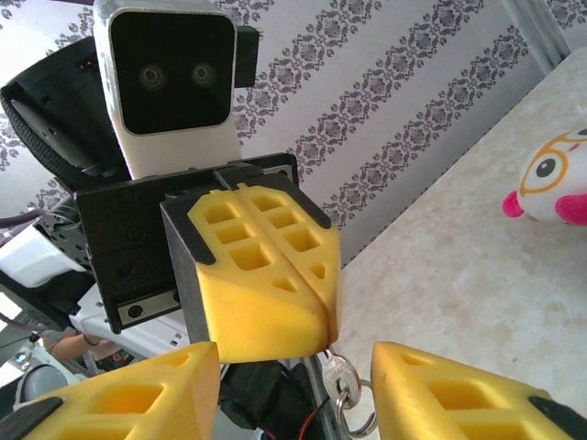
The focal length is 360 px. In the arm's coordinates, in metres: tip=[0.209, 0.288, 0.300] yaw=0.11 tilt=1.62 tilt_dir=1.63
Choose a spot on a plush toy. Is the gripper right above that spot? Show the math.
Plush toy: at (561, 173)
Spot straight below the gripper: below the picture
Error right in the picture: about 0.194 m
Error up in the picture: about 0.296 m
Picture right, in the arm's axes = (cos(yaw), sin(yaw)) = (cos(0.11), sin(0.11)) = (0.994, 0.110)
Picture up, in the arm's axes = (-sin(yaw), cos(yaw)) = (-0.110, 0.994)
Move = error right * picture right + error up * picture up = 0.194 * (0.994, 0.110) + 0.296 * (-0.110, 0.994) = (0.160, 0.316) m
New position = tip + move = (0.209, 0.288) + (0.160, 0.316) = (0.369, 0.604) m
Length of the move = sqrt(0.160^2 + 0.316^2) = 0.354 m
Lined up (within 0.02 m)? 0.354 >= 0.02, so no
